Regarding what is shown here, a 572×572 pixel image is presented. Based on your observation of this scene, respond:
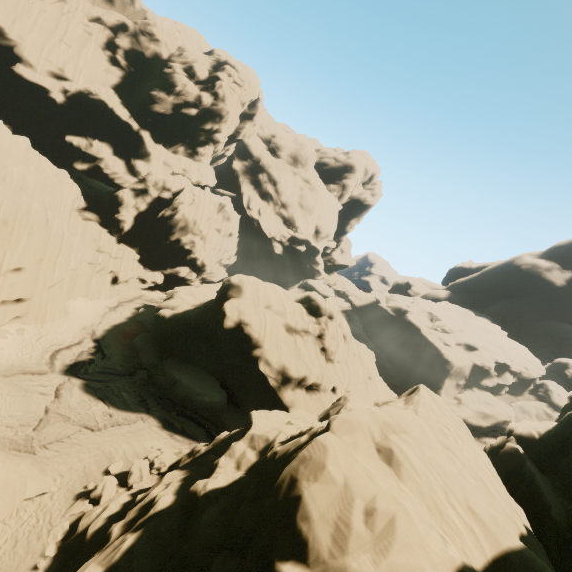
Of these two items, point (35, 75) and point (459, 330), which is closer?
point (35, 75)

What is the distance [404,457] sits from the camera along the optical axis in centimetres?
1004

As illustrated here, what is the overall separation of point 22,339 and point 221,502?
24136mm

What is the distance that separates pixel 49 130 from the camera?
41.5m

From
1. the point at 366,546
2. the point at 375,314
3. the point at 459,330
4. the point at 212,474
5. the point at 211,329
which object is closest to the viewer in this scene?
the point at 366,546

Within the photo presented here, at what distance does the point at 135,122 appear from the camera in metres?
44.2

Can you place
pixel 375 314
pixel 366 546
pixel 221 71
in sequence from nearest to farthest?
pixel 366 546
pixel 221 71
pixel 375 314

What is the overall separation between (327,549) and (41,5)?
63.5 metres

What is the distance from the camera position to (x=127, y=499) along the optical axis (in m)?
15.1

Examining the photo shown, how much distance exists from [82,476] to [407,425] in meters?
17.2

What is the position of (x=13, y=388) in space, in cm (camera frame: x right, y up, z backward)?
(-1779, -671, -2127)

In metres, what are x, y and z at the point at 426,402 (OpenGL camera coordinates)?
(7.26, -6.01, -16.36)

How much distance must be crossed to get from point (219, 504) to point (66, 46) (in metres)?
56.0

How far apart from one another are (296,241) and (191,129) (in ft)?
91.4

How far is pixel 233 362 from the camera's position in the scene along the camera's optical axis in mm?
29207

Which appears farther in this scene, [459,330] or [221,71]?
[459,330]

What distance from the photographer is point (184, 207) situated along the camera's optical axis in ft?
150

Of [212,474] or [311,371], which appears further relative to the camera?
[311,371]

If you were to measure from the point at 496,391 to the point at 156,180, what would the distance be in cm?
5924

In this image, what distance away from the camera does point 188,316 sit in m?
29.9

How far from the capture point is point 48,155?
41.7 m

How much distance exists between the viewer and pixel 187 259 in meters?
50.6

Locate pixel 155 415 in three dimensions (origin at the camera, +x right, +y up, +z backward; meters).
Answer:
(-9.73, -9.69, -24.12)
